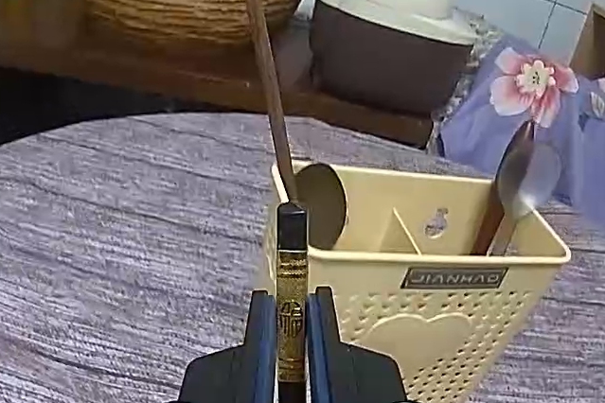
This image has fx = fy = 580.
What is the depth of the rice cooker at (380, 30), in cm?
79.3
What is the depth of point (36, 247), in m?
0.396
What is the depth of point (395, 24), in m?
0.720
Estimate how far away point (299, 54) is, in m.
0.923
